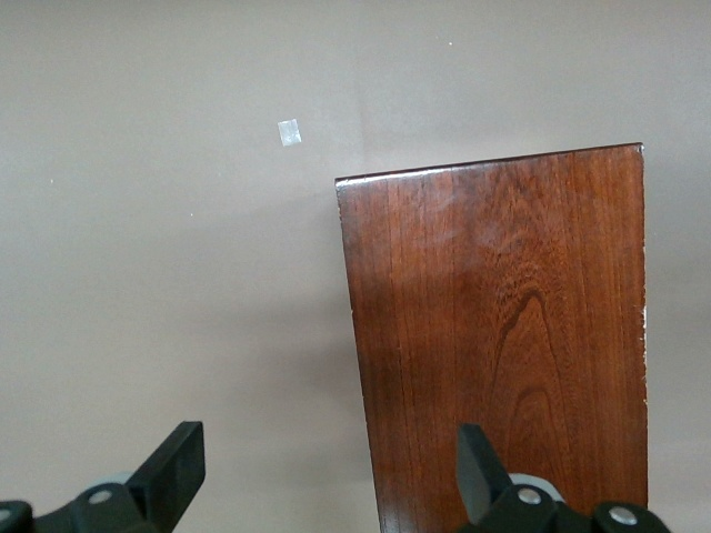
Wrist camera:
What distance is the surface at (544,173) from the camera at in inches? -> 13.9
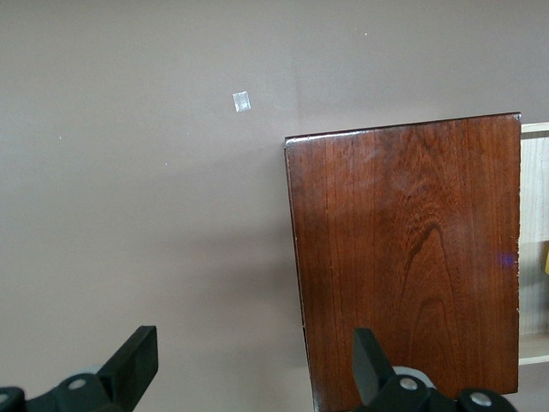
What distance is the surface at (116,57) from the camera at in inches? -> 21.1
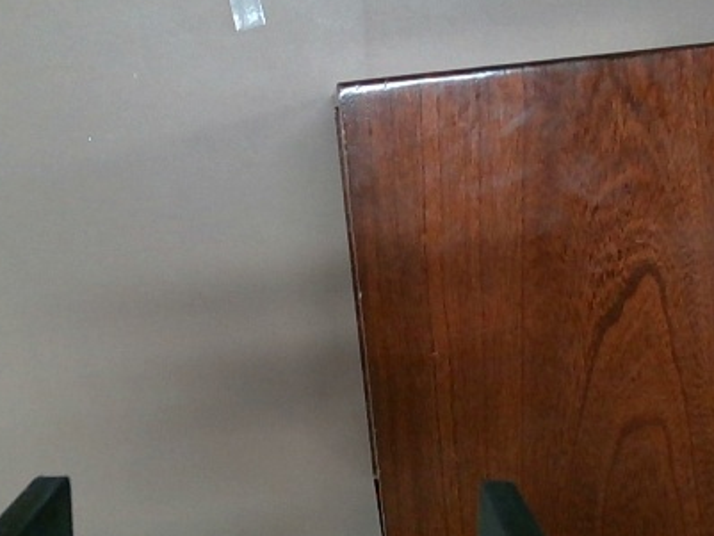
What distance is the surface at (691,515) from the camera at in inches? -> 16.4
